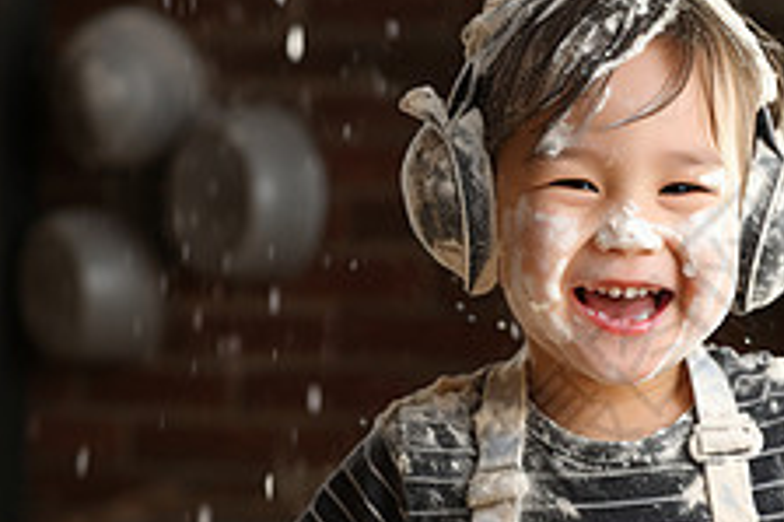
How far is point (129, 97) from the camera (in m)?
3.59
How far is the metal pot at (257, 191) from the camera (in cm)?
342.6
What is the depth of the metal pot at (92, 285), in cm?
363.1
